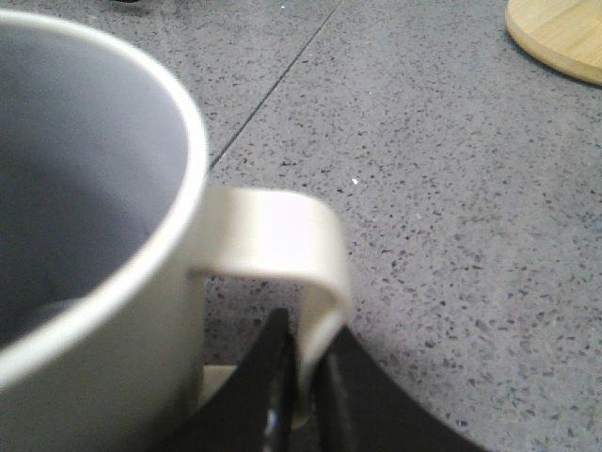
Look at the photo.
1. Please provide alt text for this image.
A close-up of a white mug on a grey speckled surface, with part of a round wooden object in the upper corner.
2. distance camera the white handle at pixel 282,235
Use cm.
8.1
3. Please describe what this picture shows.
The picture shows a white mug with a dark interior very close to the camera, resting on or above a grey speckled surface, with the edge of a light wooden object in the background and dark, blurry shapes at the bottom.
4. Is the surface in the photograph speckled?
Yes, the surface is speckled.
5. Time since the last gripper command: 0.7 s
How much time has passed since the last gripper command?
The time since the last gripper command is 0.7 s.
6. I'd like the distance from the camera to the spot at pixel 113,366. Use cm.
6.7
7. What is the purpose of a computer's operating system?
An operating system manages a computer's hardware and allows other programs to run.
